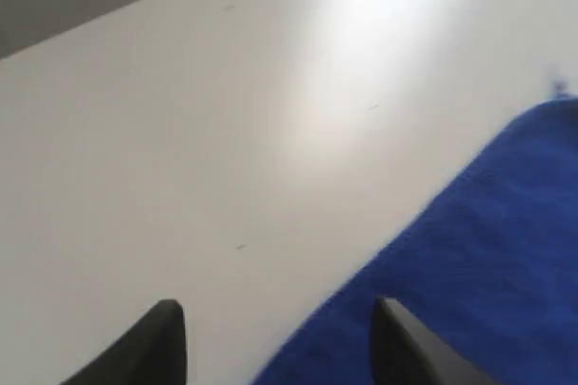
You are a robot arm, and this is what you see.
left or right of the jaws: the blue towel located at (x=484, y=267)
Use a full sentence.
For alignment with the blue towel located at (x=484, y=267), the direction of travel is right.
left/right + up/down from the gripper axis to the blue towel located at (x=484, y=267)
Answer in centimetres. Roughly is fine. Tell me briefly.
Move 11 cm to the right and 4 cm down.
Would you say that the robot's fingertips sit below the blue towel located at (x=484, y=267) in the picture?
Yes.
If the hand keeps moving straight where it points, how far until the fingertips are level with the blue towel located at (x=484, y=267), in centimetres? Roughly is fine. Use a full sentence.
The forward offset of the blue towel located at (x=484, y=267) from the gripper's fingertips along the tool axis is 12 cm.
